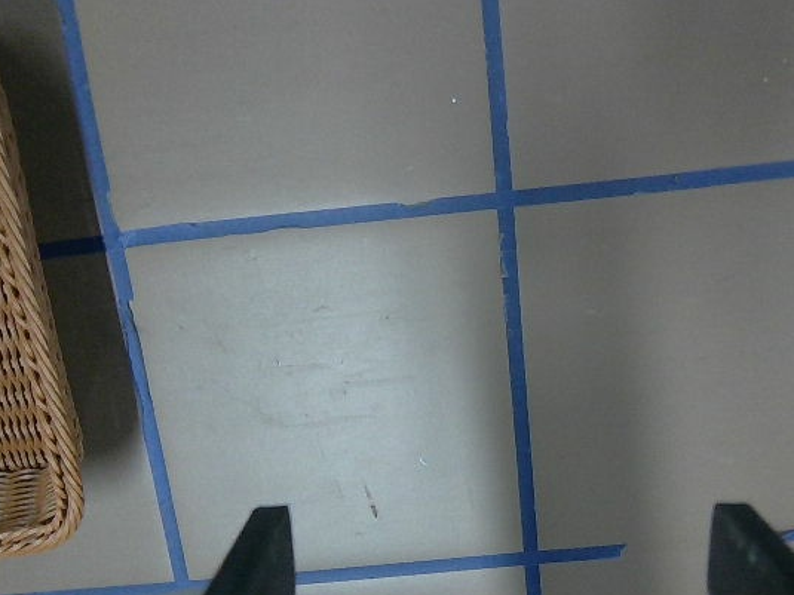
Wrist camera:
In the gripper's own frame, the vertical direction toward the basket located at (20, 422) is down.
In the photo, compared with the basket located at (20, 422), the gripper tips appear lower.
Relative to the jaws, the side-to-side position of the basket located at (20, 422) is 28.2 cm to the left.
